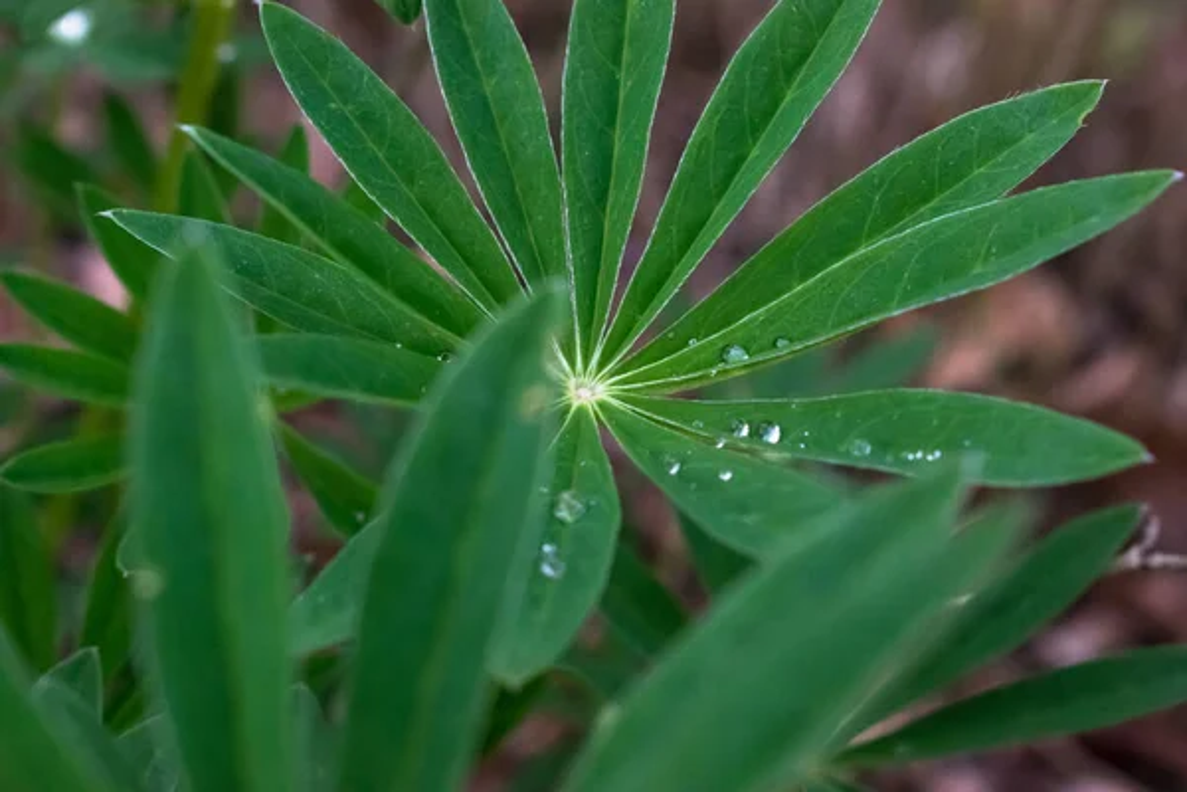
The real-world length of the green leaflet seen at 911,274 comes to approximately 60 mm.
